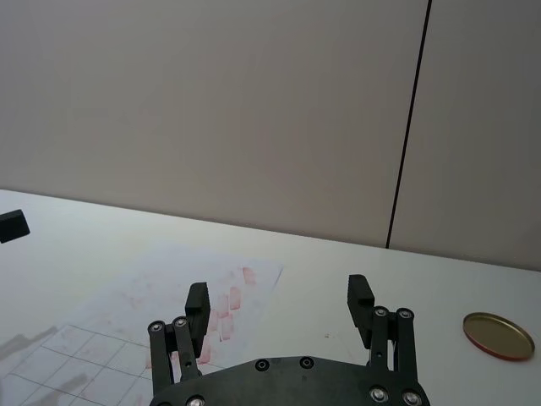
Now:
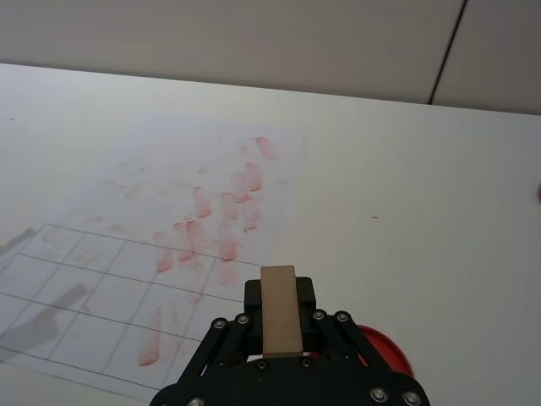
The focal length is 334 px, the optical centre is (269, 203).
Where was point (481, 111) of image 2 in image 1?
[426, 255]
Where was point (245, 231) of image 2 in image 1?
[221, 340]
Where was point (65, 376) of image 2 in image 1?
out of view
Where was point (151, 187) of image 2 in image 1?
[154, 301]
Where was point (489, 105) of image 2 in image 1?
[433, 250]
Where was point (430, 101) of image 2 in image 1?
[387, 245]
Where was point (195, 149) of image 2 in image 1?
[193, 273]
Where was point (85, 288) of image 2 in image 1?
[86, 377]
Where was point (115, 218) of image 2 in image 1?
[121, 323]
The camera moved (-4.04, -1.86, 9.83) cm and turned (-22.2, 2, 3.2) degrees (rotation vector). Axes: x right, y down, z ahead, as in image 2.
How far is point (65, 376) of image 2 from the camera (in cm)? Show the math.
In image 1: out of view, so can't triangulate
Estimated depth ~ 20.7 cm
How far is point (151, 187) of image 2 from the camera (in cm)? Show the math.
In image 1: (154, 301)
Lens distortion: small
Without the rotation = (154, 301) rotated by (22.2, -2, -3.2) degrees = (147, 176)
Shift in y = 176 - 187 = -11 px
Pixels from centre = 176 - 203 = -27 px
Depth = (focal length * move down - pixels from centre * move ahead) / shift = (334 * (-1.86) - (-27) * 9.83) / (-11) = (-621.24 - (-265.41)) / (-11) = -355.83 / (-11) = 32.3 cm
